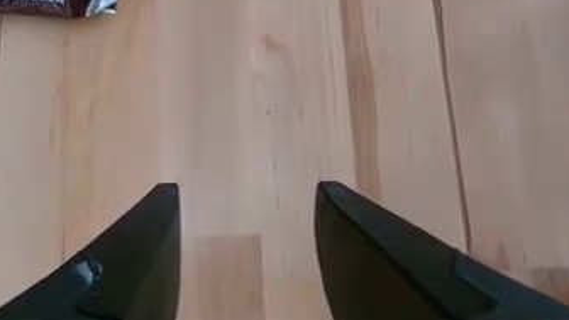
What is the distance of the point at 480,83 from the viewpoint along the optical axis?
26.2cm

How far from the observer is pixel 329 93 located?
25.7 centimetres

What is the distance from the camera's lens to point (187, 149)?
0.249 m

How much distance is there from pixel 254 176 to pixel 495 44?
12.6cm

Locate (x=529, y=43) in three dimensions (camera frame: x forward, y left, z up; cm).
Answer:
(26.6, -11.1, 5.4)

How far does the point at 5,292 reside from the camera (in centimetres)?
23.4

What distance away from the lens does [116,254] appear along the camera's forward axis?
0.073m

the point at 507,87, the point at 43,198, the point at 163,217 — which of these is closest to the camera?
the point at 163,217

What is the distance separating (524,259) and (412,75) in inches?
3.60

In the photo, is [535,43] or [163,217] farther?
[535,43]

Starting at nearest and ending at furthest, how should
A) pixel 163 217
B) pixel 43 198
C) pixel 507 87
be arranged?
pixel 163 217 → pixel 43 198 → pixel 507 87

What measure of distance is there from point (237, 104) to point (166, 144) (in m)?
0.038

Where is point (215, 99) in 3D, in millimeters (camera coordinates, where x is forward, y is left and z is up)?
(253, 32, 28)

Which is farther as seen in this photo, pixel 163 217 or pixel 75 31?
pixel 75 31

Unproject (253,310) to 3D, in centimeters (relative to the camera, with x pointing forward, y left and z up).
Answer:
(24.1, 1.4, -6.4)

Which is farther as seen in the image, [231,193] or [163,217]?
[231,193]

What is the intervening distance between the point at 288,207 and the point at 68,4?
0.455ft

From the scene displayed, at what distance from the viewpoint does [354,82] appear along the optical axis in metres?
0.258

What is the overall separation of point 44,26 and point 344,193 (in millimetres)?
208

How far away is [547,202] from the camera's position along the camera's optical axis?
10.07 inches

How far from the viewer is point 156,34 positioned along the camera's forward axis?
0.838 ft

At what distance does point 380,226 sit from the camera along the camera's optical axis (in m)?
0.089

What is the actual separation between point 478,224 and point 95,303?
0.218m
